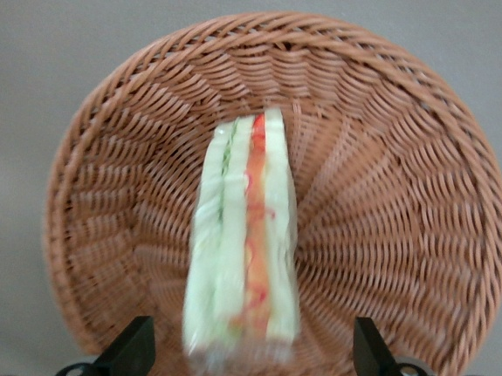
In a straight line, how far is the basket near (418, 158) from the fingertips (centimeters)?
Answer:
14.6 cm
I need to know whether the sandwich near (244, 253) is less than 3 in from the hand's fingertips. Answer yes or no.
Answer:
yes
